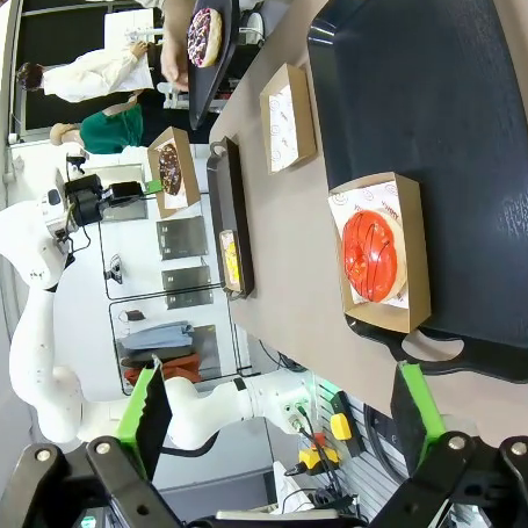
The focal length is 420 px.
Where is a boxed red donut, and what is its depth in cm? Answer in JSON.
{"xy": [376, 209], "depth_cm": 38.8}
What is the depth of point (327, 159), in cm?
47.8
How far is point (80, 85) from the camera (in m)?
2.133
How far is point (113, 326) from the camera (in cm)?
430.3
